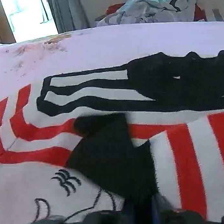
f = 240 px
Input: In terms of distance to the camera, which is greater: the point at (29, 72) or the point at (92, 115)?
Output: point at (29, 72)
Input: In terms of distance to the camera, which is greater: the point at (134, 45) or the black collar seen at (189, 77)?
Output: point at (134, 45)
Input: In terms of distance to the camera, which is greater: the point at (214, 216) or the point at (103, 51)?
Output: point at (103, 51)
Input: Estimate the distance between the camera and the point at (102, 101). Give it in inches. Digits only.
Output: 10.4
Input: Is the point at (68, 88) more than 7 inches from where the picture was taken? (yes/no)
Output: yes
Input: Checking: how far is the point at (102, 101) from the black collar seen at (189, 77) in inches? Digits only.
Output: 4.0
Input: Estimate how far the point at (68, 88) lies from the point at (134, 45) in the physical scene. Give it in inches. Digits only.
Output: 5.7
